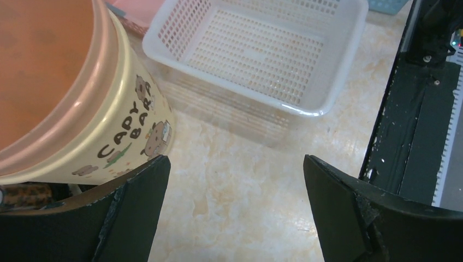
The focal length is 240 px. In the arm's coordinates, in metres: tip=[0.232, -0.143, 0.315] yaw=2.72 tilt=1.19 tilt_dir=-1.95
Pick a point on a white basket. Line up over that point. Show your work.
White basket: pixel (269, 48)
Spot straight below the gripper: (254, 193)
Gap right in the picture ≈ 0.040 m
Gap up in the picture ≈ 0.306 m
Picture right, in the arm's axes = (cos(yaw), sin(yaw)) = (cos(2.72), sin(2.72)) = (-0.912, 0.409)
Picture up, in the arm's axes = (-sin(yaw), cos(yaw)) = (-0.409, -0.912)
Move = gap right · picture right + gap up · picture up = 0.040 · (-0.912, 0.409) + 0.306 · (-0.409, -0.912) = (-0.162, -0.263) m
New position = tip + move = (0.232, -0.143) + (-0.162, -0.263) = (0.070, -0.406) m
Length of the move = √((-0.162)² + (-0.263)²) = 0.309 m
Lined up before moving (within 0.02 m)? 0.309 ≥ 0.02, so no
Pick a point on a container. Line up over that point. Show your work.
Container: pixel (101, 128)
Spot straight below the gripper: (254, 193)
Gap right in the picture ≈ -0.143 m
Gap up in the picture ≈ 0.049 m
Picture right, in the arm's axes = (cos(yaw), sin(yaw)) = (cos(2.72), sin(2.72)) = (-0.912, 0.409)
Picture up, in the arm's axes = (-sin(yaw), cos(yaw)) = (-0.409, -0.912)
Move = gap right · picture right + gap up · picture up = -0.143 · (-0.912, 0.409) + 0.049 · (-0.409, -0.912) = (0.110, -0.103) m
New position = tip + move = (0.232, -0.143) + (0.110, -0.103) = (0.342, -0.246) m
Length of the move = √(0.110² + (-0.103)²) = 0.151 m
Lined up before moving (within 0.02 m)? 0.151 ≥ 0.02, so no
